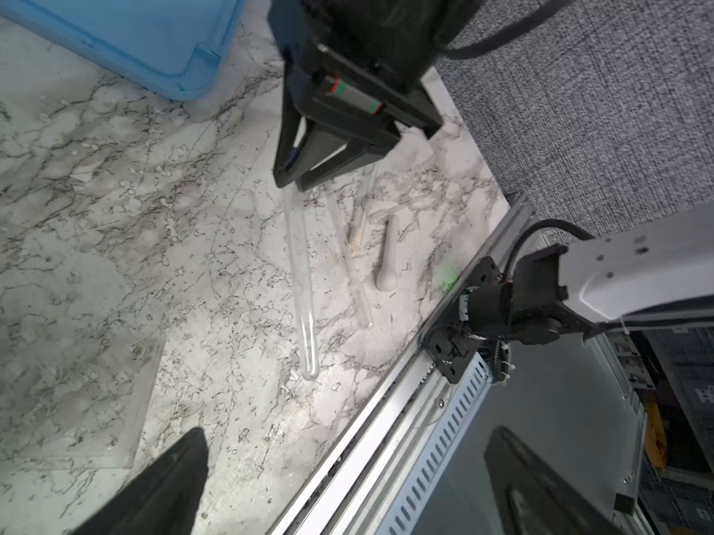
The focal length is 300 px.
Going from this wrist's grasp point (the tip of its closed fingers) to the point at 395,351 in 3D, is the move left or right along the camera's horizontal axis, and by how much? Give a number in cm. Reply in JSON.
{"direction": "right", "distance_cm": 4.9}

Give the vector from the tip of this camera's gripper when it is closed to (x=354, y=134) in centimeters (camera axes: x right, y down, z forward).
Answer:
(0.3, -11.8, 6.4)

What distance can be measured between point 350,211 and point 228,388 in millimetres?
219

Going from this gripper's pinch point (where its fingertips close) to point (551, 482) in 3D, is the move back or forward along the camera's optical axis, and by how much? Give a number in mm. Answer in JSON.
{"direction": "back", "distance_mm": 22}

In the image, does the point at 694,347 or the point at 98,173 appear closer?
the point at 98,173

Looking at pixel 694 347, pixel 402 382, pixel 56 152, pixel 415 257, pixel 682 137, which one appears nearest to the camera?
pixel 56 152

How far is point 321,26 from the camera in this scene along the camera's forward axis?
128 mm

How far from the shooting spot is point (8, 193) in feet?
0.65

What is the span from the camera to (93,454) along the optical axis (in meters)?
0.19

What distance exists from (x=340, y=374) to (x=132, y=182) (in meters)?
0.25

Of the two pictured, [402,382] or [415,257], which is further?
[415,257]

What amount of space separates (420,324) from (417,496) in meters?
0.18

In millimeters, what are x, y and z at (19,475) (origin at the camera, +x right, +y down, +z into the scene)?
(-207, 119, 172)

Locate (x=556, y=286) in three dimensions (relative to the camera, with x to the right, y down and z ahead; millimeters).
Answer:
(196, 18, 303)

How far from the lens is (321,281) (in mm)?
317

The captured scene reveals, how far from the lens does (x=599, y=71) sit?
0.47 metres

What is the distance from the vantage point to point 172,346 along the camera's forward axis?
0.755ft

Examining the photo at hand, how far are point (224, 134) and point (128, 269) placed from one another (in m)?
0.15

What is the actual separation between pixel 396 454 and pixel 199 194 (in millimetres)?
314

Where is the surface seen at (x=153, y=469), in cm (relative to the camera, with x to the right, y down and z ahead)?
(-5.0, 4.6, 7.0)

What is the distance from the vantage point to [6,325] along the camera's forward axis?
0.18m

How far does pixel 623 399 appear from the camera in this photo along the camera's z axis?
65.4 centimetres

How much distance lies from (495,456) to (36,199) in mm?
308

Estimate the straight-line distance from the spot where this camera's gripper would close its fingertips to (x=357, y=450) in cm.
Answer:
23.7

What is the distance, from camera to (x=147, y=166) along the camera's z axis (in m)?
0.25

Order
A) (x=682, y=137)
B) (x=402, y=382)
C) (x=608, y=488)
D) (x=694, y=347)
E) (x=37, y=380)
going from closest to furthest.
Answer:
1. (x=37, y=380)
2. (x=402, y=382)
3. (x=682, y=137)
4. (x=608, y=488)
5. (x=694, y=347)

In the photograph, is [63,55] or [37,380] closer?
[37,380]
